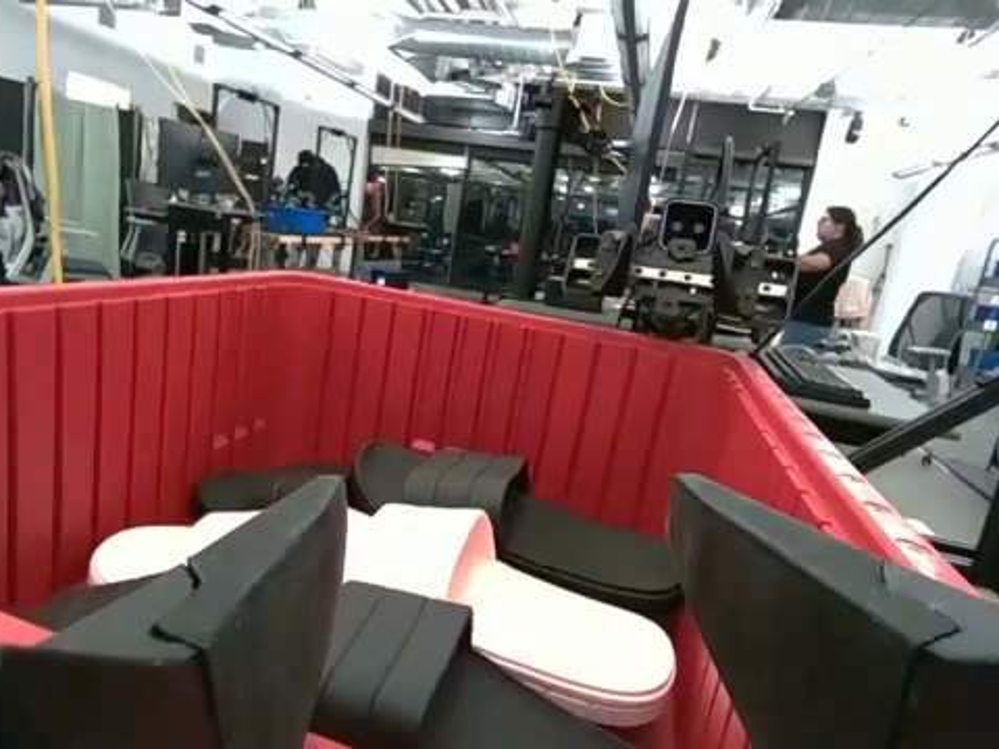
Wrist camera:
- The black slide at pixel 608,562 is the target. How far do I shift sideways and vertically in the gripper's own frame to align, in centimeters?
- 10.9 cm right, 23.0 cm down
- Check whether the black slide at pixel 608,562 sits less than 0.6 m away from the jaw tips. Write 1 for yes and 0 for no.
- 1
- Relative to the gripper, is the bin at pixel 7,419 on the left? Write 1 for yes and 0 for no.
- 1
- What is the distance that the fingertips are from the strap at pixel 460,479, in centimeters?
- roughly 38.9 cm
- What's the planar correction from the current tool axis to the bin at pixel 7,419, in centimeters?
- 25.5 cm left, 9.3 cm down
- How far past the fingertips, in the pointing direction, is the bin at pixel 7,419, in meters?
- roughly 0.249 m
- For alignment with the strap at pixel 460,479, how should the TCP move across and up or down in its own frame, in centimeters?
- 0.4 cm right, 18.1 cm down
